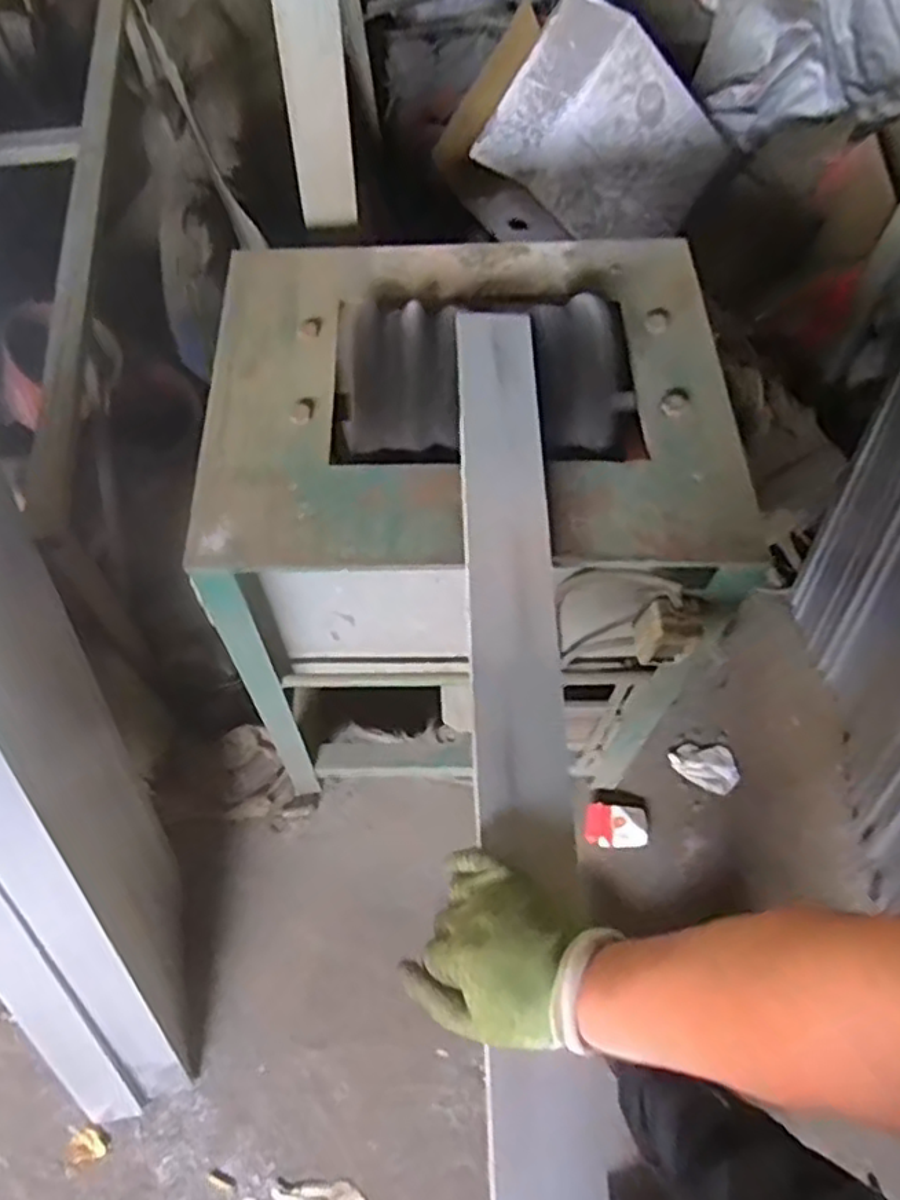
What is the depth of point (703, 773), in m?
1.482
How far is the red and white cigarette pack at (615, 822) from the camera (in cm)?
142.5
